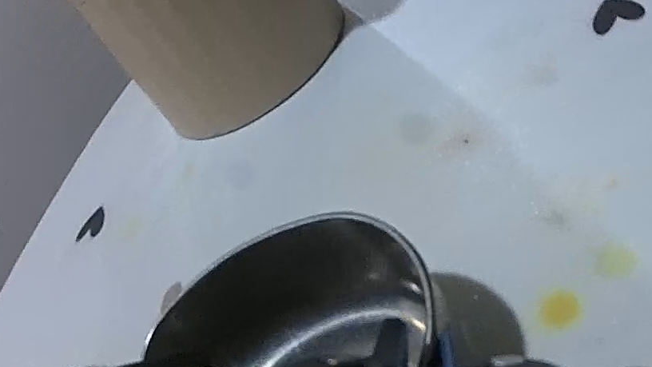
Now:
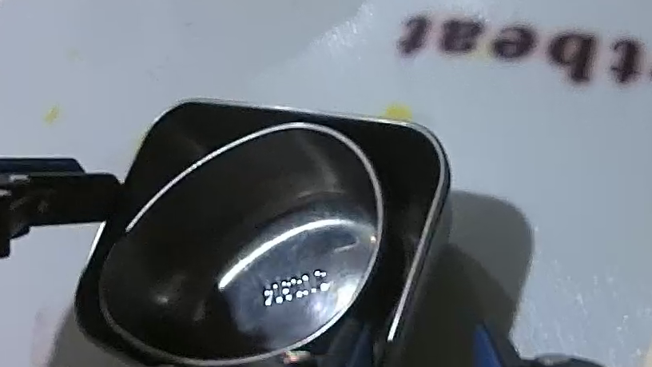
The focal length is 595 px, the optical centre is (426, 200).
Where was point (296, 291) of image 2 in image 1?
out of view
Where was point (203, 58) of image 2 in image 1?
out of view
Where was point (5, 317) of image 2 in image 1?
out of view
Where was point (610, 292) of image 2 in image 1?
out of view
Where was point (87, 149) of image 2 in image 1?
out of view
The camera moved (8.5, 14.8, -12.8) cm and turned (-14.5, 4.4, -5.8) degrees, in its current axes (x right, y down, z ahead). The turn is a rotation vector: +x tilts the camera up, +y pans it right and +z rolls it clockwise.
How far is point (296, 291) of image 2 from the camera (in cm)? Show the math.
Same point in image 1: out of view, so can't triangulate
Estimated depth ~ 19.1 cm
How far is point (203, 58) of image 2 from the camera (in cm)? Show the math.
Same point in image 1: out of view, so can't triangulate
Estimated depth ~ 31.2 cm
